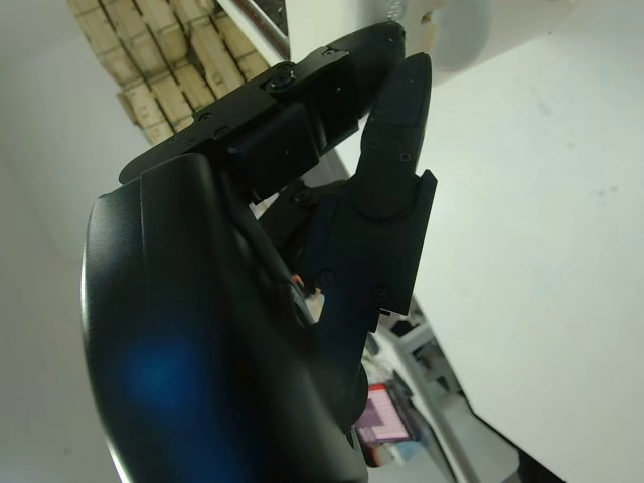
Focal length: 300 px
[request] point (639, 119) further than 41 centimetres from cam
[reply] No.
